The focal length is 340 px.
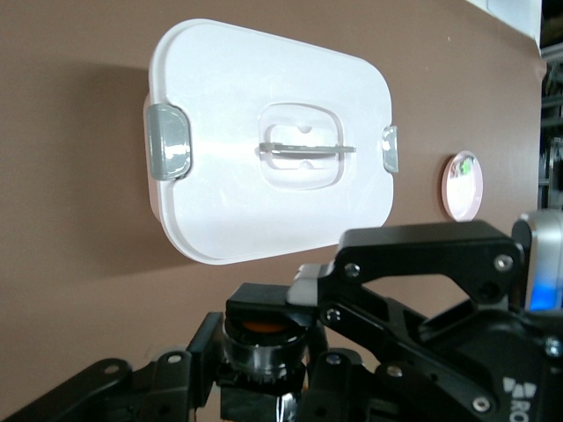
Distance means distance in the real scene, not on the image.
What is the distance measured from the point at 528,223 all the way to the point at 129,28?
0.462m

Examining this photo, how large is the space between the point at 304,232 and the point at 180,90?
0.198 meters

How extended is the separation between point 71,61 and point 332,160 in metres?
0.320

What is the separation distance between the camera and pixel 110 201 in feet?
1.355

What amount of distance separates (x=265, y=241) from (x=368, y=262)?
24.3 cm

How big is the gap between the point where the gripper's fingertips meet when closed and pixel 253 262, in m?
0.368

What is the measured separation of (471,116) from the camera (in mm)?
897

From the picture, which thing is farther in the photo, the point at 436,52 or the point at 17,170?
the point at 436,52

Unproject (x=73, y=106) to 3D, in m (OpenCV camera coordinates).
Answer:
(-0.241, -0.123, 0.386)

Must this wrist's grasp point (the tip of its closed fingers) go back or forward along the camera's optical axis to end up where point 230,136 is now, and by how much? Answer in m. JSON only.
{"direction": "forward", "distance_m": 0.170}

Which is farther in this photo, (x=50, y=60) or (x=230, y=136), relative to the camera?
(x=50, y=60)

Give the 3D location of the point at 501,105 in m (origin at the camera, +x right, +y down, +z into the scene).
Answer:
(0.640, -0.323, 0.994)

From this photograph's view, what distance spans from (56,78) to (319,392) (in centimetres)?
43.5

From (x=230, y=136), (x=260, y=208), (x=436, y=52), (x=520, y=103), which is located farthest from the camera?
(x=520, y=103)

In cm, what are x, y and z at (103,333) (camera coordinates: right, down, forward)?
(-22.2, 14.6, 41.5)

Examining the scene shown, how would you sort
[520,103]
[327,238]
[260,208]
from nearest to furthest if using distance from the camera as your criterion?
[260,208] → [327,238] → [520,103]

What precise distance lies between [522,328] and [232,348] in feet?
0.357

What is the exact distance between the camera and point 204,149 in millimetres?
319

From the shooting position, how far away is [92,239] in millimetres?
404

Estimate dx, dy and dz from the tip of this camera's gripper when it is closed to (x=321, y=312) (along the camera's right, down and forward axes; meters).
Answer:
(0.025, -0.024, -0.030)

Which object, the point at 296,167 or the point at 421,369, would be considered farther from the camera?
the point at 296,167

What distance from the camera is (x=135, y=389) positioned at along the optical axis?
0.353ft

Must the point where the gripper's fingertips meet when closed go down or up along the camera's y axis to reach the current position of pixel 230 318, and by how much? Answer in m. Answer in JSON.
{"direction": "up", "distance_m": 0.019}

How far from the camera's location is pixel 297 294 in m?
0.138

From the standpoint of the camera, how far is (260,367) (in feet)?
0.432

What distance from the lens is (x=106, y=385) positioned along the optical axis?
3.97 inches

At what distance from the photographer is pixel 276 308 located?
0.454 ft
